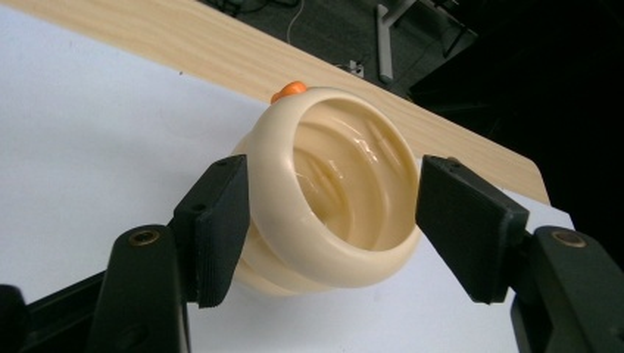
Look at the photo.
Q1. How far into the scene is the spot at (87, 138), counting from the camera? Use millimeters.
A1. 185 millimeters

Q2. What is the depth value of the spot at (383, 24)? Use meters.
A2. 1.570 meters

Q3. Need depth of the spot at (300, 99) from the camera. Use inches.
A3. 6.0 inches

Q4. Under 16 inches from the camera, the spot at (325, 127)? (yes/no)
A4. Yes

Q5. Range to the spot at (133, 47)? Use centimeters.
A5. 24.3 centimeters

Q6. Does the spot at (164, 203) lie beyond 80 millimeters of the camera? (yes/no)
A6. Yes

